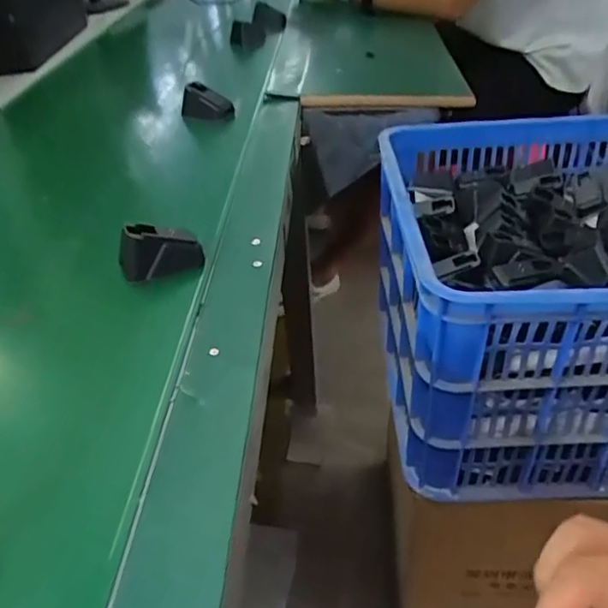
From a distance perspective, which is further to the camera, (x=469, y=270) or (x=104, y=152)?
(x=104, y=152)

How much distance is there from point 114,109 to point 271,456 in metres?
1.032

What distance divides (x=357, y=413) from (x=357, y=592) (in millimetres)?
383

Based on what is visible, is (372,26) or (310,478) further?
(372,26)

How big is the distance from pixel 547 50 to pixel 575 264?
0.943 meters

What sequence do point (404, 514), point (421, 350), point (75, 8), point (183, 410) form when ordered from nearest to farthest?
1. point (183, 410)
2. point (421, 350)
3. point (404, 514)
4. point (75, 8)

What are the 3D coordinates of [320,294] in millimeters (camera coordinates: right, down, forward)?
(47, -27, 1600)

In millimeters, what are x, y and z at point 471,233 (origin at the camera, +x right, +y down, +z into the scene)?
(204, -86, 697)

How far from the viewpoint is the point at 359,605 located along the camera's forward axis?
926mm

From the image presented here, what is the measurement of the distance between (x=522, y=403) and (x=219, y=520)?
365mm

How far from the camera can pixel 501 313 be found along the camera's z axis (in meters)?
0.496

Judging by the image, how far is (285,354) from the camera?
1196 mm

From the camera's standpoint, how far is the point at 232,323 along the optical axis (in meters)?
0.451

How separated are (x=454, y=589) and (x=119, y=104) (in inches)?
55.09

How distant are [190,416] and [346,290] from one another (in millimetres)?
1244

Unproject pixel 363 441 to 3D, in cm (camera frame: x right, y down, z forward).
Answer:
(12.5, 28.8, 120.1)

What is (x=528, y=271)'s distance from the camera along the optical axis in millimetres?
575

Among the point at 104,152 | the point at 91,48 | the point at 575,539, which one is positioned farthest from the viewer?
the point at 104,152

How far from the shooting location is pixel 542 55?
133.1cm

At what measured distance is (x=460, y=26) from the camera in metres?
1.415

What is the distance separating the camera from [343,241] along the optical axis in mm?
1720

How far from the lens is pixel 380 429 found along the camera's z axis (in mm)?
1215

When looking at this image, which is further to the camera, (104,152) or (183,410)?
(104,152)
